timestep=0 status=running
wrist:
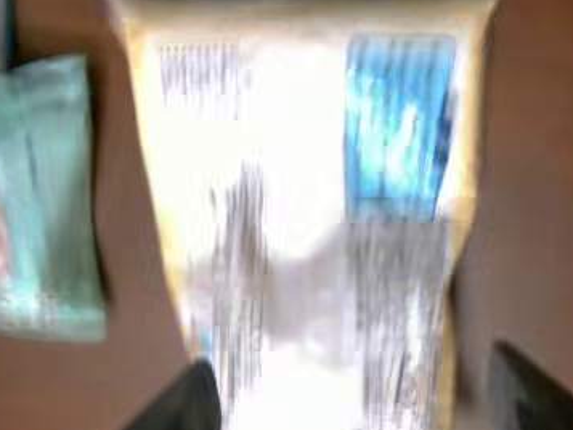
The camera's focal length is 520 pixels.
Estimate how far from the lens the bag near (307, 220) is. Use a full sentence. As far as I can tell, the bag near (307, 220) is 19.3 cm from the camera.
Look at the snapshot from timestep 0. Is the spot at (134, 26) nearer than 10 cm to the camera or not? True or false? False.
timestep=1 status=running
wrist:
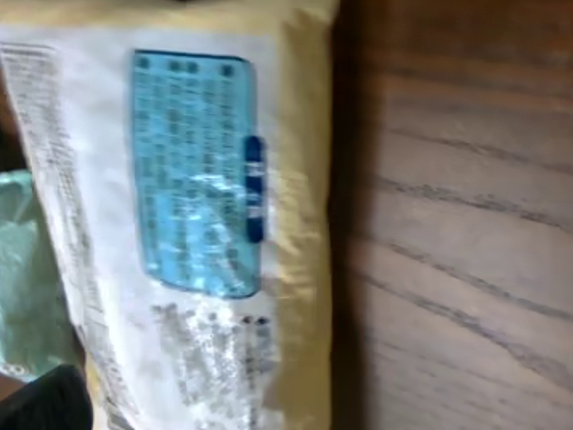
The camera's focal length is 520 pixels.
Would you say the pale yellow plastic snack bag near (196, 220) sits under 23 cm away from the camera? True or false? True.
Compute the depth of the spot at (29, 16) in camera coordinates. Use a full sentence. The spot at (29, 16) lies at roughly 14.7 cm from the camera.
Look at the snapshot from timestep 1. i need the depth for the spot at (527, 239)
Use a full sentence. The camera sees the spot at (527, 239) at a depth of 12.8 cm.
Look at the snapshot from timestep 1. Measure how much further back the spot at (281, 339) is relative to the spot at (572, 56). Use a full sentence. The spot at (281, 339) is farther from the camera than the spot at (572, 56) by 3.4 cm.
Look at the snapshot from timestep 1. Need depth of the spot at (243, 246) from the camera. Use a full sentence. The image puts the spot at (243, 246) at a depth of 12.9 cm.
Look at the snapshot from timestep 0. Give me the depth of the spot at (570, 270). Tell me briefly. The depth of the spot at (570, 270) is 20.3 cm.
